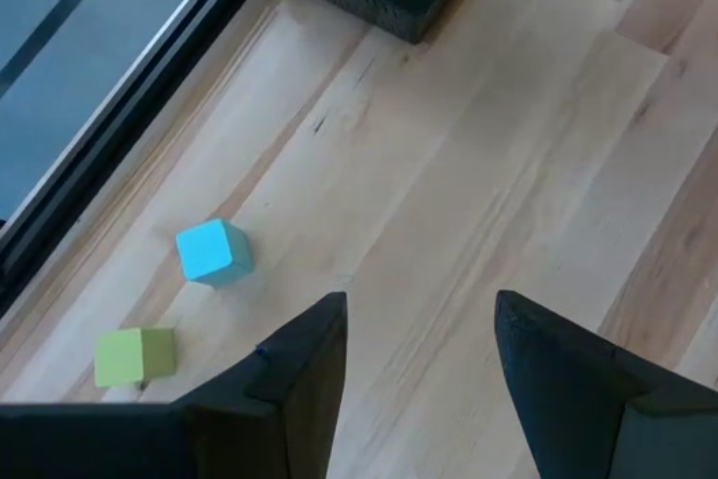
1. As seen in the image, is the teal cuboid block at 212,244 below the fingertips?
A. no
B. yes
A
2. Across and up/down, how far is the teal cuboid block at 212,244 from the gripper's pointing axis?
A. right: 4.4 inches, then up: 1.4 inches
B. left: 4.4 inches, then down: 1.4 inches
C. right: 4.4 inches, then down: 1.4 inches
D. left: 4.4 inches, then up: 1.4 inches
B
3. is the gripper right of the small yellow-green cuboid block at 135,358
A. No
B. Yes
B
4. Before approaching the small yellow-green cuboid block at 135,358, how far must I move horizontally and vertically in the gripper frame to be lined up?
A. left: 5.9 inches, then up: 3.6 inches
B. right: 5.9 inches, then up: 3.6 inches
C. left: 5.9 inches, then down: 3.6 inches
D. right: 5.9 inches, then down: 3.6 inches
C
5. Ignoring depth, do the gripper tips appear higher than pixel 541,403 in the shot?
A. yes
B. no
A
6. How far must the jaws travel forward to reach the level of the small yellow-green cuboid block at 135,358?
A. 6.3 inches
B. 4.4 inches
B
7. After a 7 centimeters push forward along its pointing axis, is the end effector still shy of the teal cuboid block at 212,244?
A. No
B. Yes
B
